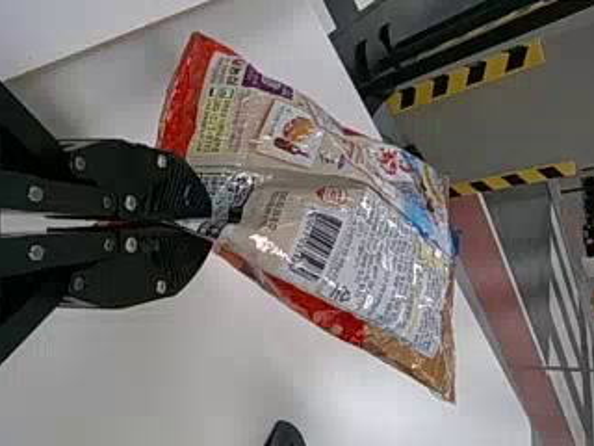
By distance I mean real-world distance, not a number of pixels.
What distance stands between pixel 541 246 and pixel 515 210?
125.6 cm

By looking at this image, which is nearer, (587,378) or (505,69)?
(505,69)

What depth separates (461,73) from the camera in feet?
6.365

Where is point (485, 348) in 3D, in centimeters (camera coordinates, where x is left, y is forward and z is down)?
(-38.6, 79.1, 25.8)

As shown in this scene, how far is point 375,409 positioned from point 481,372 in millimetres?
357

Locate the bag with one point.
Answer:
[346,233]

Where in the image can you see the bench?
(216, 372)

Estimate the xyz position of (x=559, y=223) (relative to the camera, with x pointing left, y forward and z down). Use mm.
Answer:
(-4531, 6525, 17)

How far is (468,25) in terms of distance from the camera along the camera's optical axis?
1.807 meters

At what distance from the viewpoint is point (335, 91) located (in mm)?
495

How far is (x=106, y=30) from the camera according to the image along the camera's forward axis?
0.839 feet

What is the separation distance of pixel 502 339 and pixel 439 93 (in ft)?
9.210

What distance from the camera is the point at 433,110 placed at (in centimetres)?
210.9

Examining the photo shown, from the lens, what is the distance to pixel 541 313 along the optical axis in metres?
4.400

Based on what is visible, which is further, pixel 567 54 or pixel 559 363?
pixel 559 363

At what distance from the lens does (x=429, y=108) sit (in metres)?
2.116

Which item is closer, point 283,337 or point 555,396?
point 283,337

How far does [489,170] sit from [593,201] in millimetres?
8515

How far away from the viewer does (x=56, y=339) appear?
0.916 ft
